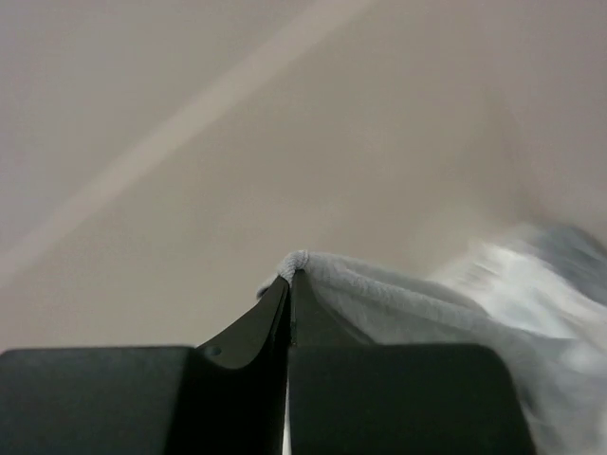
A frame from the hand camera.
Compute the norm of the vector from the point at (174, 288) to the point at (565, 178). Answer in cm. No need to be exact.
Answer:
53 cm
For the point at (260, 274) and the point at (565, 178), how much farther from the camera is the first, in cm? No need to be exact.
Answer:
12 cm
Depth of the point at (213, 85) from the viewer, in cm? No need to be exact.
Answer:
42 cm
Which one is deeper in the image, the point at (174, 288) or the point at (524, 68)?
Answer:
The point at (174, 288)
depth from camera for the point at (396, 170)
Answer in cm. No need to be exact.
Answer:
52 cm
